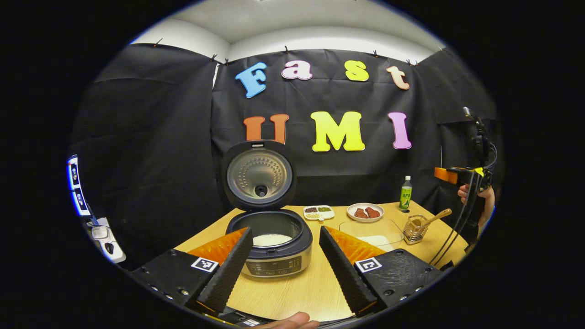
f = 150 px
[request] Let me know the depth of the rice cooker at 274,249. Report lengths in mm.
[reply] Approximately 243 mm
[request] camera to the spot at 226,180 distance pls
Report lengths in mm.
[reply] Approximately 393 mm
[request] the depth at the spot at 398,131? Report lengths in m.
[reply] Approximately 0.741 m
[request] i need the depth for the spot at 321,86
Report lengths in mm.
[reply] Approximately 821 mm
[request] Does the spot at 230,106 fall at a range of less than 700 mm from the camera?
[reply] No
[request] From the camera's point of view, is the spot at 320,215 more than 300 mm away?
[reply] Yes
